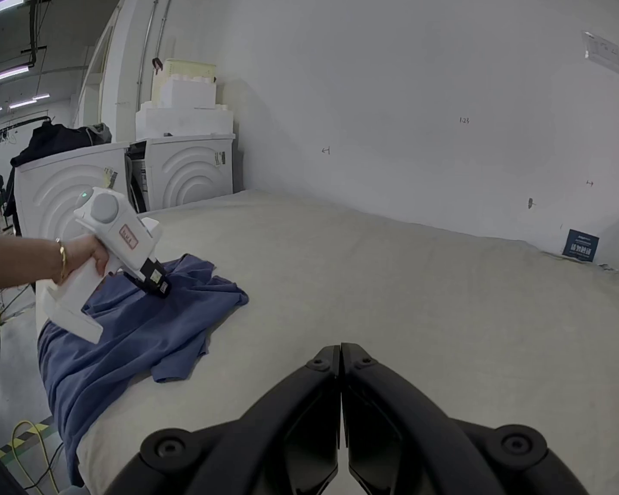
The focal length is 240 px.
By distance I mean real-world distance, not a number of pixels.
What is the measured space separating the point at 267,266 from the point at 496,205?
0.908 m

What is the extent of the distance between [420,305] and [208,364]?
0.375m

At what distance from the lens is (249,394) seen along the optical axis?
26.7cm

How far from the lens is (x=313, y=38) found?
979 millimetres

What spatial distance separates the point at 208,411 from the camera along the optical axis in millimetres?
239

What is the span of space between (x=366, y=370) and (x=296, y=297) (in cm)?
37.8

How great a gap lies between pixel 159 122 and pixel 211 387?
1.230m

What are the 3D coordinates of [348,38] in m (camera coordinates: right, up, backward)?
(0.146, 1.010, -0.889)

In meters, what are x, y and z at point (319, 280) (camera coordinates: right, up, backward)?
(0.020, -0.070, -0.510)

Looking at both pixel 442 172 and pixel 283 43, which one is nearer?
pixel 442 172

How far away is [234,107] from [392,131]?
109.1cm

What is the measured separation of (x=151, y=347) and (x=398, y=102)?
114.6 cm

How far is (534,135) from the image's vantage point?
1.983 feet

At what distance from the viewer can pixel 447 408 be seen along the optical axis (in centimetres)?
22.7

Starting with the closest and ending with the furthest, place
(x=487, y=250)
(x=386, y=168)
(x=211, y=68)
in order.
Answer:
(x=487, y=250) < (x=386, y=168) < (x=211, y=68)

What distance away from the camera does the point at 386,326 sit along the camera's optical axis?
0.378m

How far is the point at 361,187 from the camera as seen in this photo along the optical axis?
1118 mm

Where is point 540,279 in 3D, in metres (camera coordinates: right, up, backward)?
(0.628, -0.098, -0.465)

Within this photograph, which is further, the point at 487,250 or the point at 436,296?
the point at 487,250

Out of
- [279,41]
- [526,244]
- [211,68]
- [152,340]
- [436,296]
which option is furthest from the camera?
[211,68]

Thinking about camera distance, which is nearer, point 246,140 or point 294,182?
point 294,182

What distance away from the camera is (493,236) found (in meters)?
0.828

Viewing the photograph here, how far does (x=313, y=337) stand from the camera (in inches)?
14.21
